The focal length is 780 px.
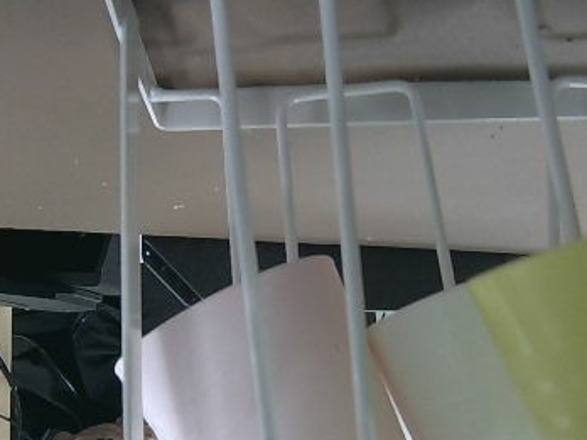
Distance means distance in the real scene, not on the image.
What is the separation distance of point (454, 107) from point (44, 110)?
150 millimetres

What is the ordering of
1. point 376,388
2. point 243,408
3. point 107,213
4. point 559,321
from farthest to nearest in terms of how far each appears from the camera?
point 107,213
point 376,388
point 243,408
point 559,321

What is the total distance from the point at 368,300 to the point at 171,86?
0.34m

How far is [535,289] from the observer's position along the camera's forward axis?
0.13 meters

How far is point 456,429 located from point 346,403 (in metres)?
0.03

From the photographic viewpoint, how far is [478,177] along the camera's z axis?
0.41 meters

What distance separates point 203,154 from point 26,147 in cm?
7.6

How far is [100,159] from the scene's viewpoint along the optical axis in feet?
1.16

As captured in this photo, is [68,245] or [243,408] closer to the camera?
[243,408]

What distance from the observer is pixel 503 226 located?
0.53m

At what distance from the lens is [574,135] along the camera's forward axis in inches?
13.71

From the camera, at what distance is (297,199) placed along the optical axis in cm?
43.7

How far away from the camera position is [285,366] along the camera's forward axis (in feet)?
0.69

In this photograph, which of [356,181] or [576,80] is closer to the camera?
[576,80]

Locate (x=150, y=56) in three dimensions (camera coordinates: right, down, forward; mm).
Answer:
(-45, -52, 252)

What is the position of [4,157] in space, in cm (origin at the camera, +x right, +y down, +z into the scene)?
(-12.9, -2.8, 34.7)

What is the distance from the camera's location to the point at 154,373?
216mm

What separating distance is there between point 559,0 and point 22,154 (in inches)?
8.92

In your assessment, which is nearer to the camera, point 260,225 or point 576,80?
point 576,80

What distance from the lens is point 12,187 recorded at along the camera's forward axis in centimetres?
39.2

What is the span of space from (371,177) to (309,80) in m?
0.13

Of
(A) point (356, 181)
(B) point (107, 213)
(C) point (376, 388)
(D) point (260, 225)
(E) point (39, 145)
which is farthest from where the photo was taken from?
(D) point (260, 225)

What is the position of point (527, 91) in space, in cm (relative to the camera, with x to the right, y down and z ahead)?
(8.2, -4.5, 28.3)
